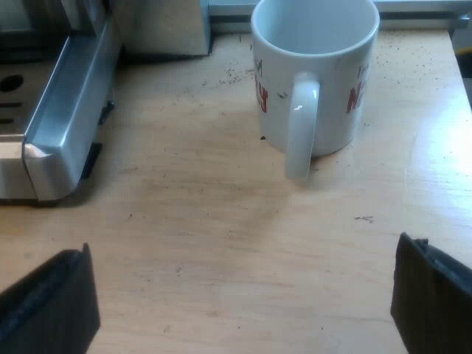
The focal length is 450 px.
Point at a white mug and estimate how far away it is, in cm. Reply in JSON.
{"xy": [313, 74], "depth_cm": 27.5}
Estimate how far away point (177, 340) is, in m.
0.266
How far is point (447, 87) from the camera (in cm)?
37.3
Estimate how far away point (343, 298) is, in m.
0.273
